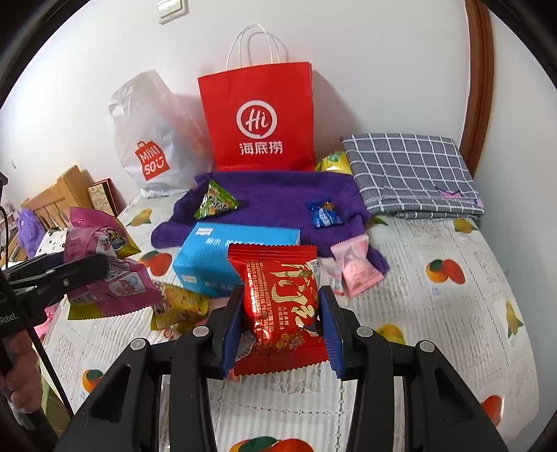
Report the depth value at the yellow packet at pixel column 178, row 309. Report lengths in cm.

20.6 cm

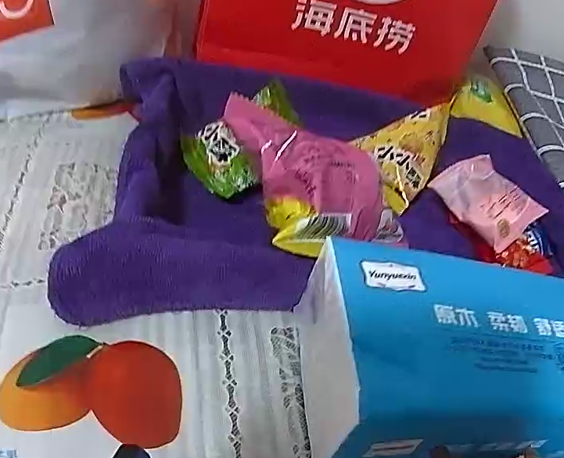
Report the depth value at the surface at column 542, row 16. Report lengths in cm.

46.6 cm

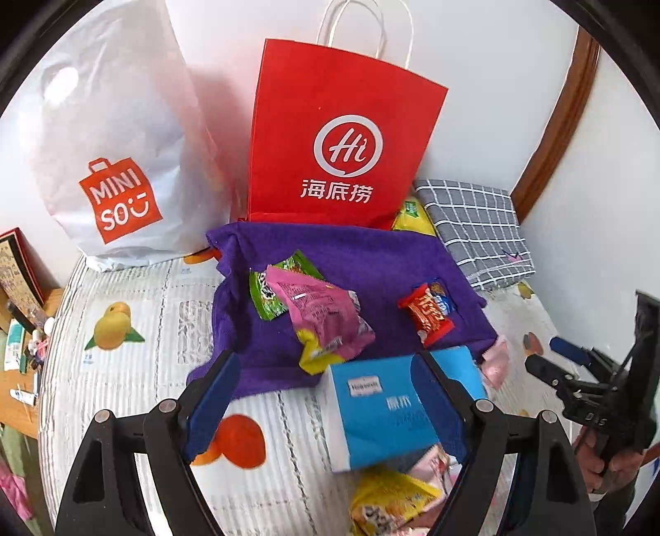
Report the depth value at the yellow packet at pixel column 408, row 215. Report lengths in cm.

40.8 cm

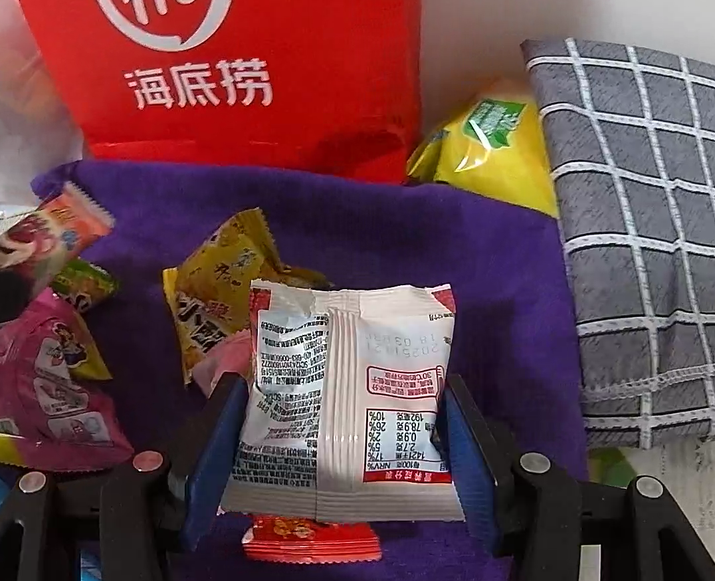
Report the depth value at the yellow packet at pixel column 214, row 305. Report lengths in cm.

17.3 cm

